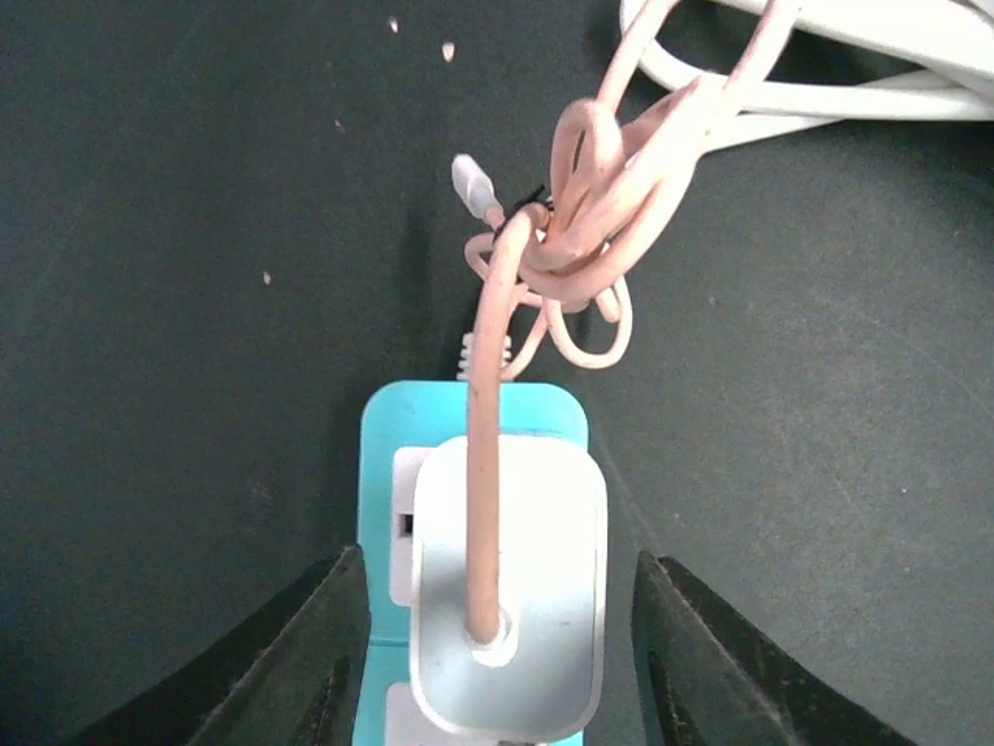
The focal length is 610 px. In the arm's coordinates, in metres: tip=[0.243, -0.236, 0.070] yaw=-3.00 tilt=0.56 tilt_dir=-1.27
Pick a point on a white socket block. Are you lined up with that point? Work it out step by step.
White socket block: at (530, 690)
Going straight down, the gripper lands at: (502, 588)
Error right in the picture: about 0.004 m
Error up in the picture: about -0.012 m
Picture right, in the arm's axes = (cos(yaw), sin(yaw)) = (cos(-3.00), sin(-3.00)) = (-0.990, -0.141)
Picture up, in the arm's axes = (-sin(yaw), cos(yaw)) = (0.141, -0.990)
Move = error right * picture right + error up * picture up = 0.004 * (-0.990, -0.141) + (-0.012) * (0.141, -0.990) = (-0.006, 0.011) m
Goal = tip + move = (0.243, -0.236) + (-0.006, 0.011) = (0.237, -0.225) m
Length of the move = sqrt((-0.006)^2 + 0.011^2) = 0.013 m
Lined up (within 0.02 m)? 0.013 < 0.02, so yes
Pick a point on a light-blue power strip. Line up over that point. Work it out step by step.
Light-blue power strip: at (412, 412)
Going straight down, the gripper lands at: (502, 588)
Error right in the picture: about -0.023 m
Error up in the picture: about 0.029 m
Picture right, in the arm's axes = (cos(yaw), sin(yaw)) = (cos(-3.00), sin(-3.00)) = (-0.990, -0.141)
Picture up, in the arm's axes = (-sin(yaw), cos(yaw)) = (0.141, -0.990)
Move = error right * picture right + error up * picture up = -0.023 * (-0.990, -0.141) + 0.029 * (0.141, -0.990) = (0.027, -0.025) m
Goal = tip + move = (0.243, -0.236) + (0.027, -0.025) = (0.270, -0.261) m
Length of the move = sqrt(0.027^2 + (-0.025)^2) = 0.037 m
Already lined up (within 0.02 m)? 0.037 >= 0.02, so no
